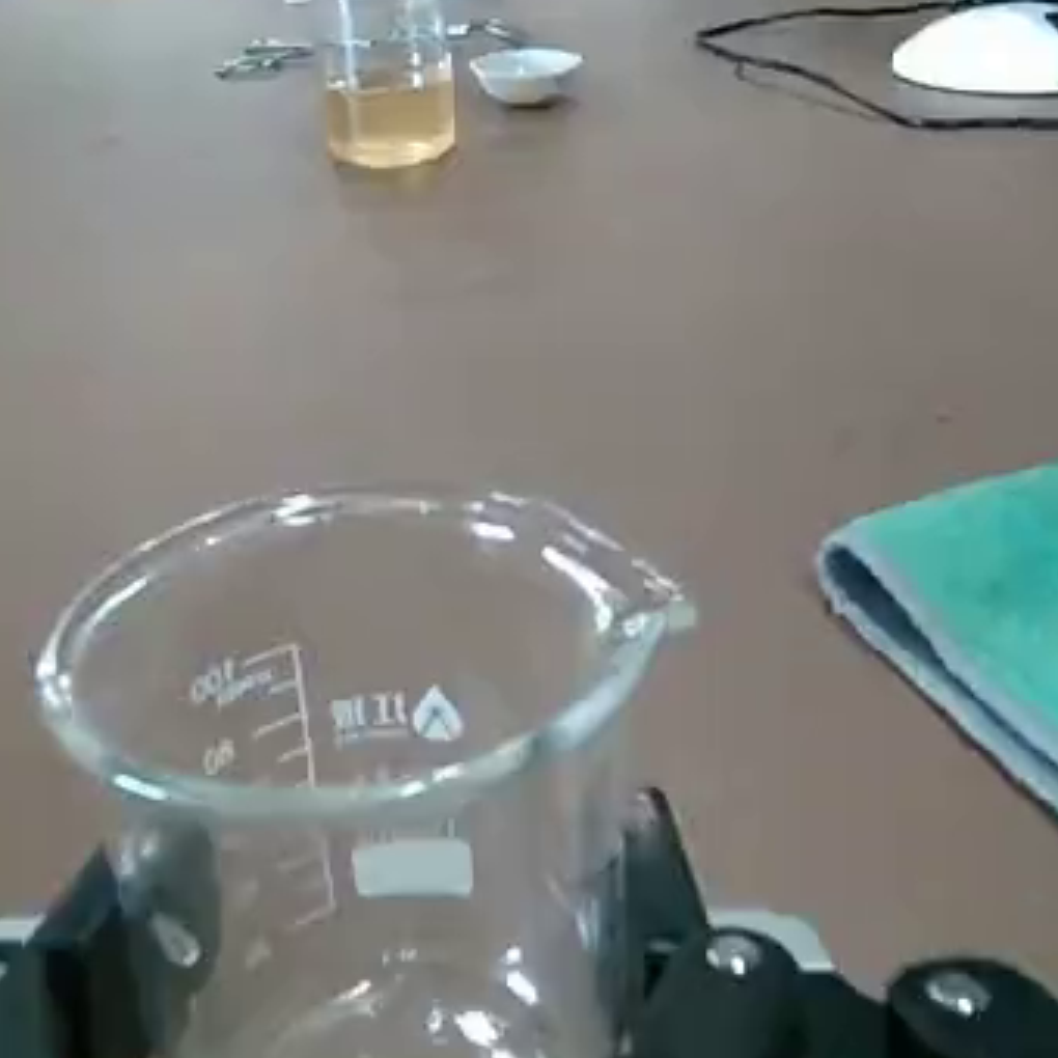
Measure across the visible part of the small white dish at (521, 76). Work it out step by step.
Real span ≈ 5.6 cm
Edges: (477, 76), (571, 76)
Span in pixels = 571 − 477 = 94 px
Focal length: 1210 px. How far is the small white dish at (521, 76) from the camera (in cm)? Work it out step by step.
Distance from the camera = focal length × real span ÷ span in pixels = 1210 × 5.6 ÷ 94 = 72.1 cm
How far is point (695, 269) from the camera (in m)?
0.48
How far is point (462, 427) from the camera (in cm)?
36.8
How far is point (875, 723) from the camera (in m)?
0.24
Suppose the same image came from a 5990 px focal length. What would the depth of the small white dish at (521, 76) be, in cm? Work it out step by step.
Distance from the camera = focal length × real span ÷ span in pixels = 5990 × 5.6 ÷ 94 = 356.9 cm
